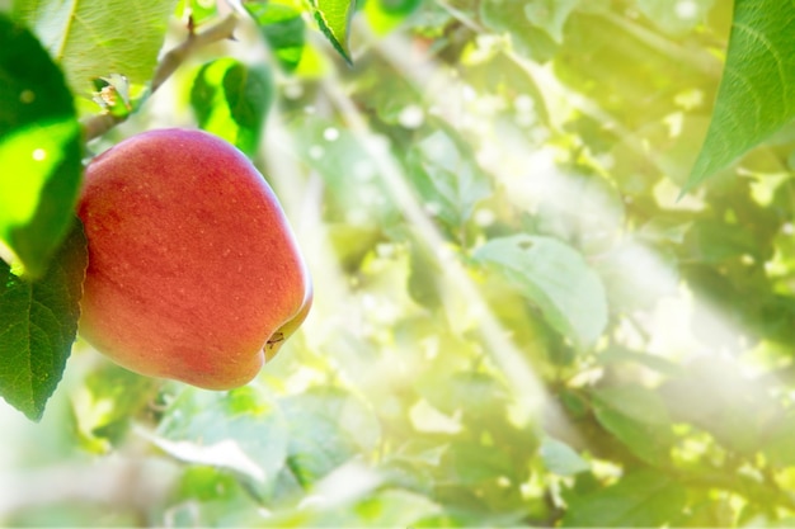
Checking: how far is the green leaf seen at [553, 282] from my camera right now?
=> 50.2 cm.
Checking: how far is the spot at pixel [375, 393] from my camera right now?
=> 62.2 cm.
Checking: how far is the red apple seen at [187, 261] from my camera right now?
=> 35.5 cm.
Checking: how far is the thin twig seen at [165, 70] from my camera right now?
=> 40.7 cm.
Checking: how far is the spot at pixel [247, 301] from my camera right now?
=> 36.3 cm.
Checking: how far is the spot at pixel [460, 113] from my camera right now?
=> 65.5 cm.
